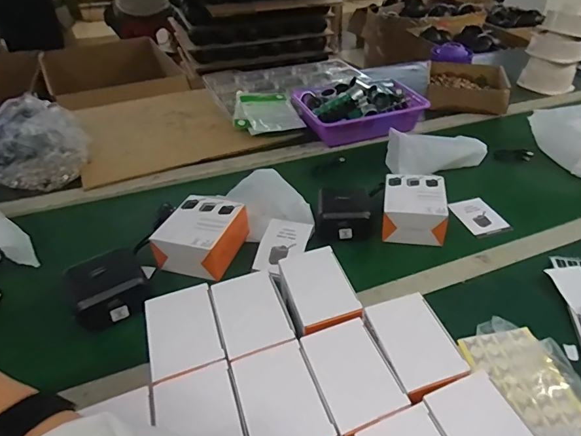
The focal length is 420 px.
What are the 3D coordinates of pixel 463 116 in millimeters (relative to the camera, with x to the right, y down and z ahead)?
(450, -262, 1033)

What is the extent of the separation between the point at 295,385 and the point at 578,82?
49.64 inches

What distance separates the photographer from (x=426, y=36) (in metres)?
1.98

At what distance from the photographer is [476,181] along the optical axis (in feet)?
2.86

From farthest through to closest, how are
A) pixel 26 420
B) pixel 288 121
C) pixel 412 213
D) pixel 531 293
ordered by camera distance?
pixel 288 121, pixel 412 213, pixel 531 293, pixel 26 420

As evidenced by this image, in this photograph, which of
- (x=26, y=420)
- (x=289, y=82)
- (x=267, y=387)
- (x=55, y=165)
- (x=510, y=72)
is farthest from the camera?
(x=510, y=72)

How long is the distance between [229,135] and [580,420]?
0.82 m

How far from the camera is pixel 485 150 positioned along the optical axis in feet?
2.57

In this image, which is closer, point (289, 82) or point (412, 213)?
point (412, 213)

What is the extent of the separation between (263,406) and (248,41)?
7.795 ft

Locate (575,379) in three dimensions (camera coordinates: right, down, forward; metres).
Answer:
(0.318, 0.180, 0.431)

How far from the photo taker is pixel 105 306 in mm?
566

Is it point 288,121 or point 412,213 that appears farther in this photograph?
point 288,121

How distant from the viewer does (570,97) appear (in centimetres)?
106.2

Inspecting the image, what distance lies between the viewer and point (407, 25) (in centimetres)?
221.6

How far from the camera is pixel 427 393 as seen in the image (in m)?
0.34

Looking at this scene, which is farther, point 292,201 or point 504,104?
point 504,104

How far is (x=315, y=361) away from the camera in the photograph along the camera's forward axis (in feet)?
1.47

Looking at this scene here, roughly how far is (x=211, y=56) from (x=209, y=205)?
200.1cm

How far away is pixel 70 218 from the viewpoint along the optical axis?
2.616 ft

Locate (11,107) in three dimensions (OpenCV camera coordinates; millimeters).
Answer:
(-542, -220, 901)

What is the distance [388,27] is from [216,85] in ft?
5.04

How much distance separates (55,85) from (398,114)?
4.817 ft
